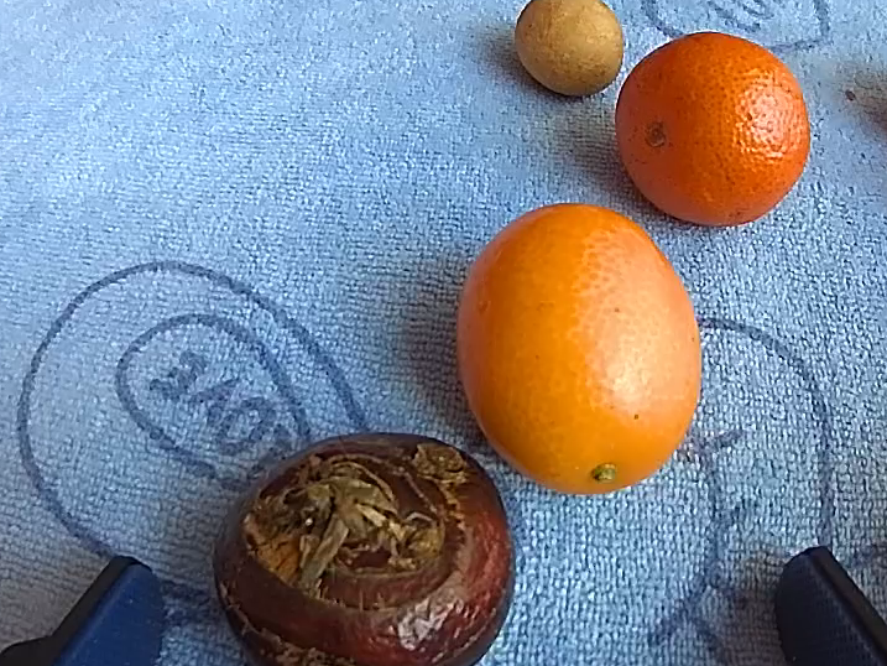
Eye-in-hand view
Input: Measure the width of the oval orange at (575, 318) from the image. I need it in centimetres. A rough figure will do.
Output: 4 cm
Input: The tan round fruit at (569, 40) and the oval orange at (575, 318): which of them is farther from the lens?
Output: The tan round fruit
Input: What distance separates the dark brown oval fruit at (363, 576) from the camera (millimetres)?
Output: 89 mm
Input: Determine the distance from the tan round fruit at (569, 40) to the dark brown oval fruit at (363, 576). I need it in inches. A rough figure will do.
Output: 5 in
